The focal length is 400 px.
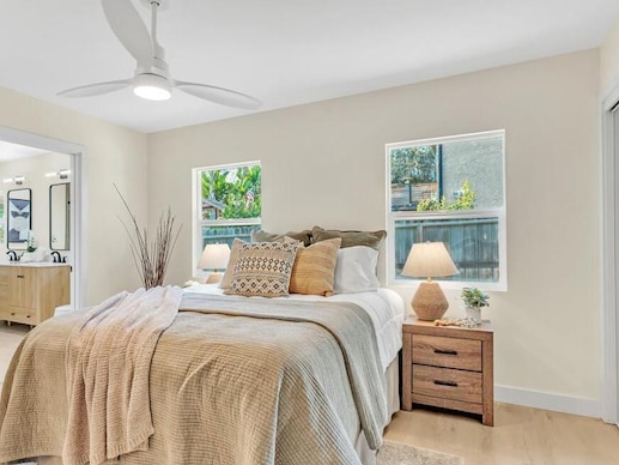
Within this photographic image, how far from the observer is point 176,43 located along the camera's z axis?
2435 millimetres

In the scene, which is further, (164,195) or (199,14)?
(164,195)

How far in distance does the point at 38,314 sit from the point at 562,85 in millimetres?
5573

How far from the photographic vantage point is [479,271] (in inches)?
120

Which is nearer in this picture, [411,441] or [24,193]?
[411,441]

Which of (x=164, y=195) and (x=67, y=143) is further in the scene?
(x=164, y=195)

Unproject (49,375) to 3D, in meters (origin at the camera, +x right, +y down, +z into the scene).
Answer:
(-1.16, 0.64, 1.68)

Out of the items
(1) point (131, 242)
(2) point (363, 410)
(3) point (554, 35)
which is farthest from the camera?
(1) point (131, 242)

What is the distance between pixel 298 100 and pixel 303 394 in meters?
2.77

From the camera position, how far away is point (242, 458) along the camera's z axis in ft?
4.18

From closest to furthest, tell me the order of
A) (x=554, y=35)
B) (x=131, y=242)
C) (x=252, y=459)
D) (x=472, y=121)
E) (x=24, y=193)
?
1. (x=252, y=459)
2. (x=554, y=35)
3. (x=472, y=121)
4. (x=131, y=242)
5. (x=24, y=193)

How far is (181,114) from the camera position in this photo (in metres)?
3.82

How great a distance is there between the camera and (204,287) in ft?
10.2

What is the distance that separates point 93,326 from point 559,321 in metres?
2.86

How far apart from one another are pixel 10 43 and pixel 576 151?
370 centimetres

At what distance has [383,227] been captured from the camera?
3.30 m

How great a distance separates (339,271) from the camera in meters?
2.88

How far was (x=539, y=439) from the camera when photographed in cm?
236

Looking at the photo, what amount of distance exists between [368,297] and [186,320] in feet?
3.97

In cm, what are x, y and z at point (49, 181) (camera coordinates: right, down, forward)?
(-363, -71, 530)

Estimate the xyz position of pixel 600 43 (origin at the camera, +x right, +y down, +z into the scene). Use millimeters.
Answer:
(1852, -1206, 2695)

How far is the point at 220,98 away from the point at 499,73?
204 centimetres

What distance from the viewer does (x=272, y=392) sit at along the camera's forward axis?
1.28 m
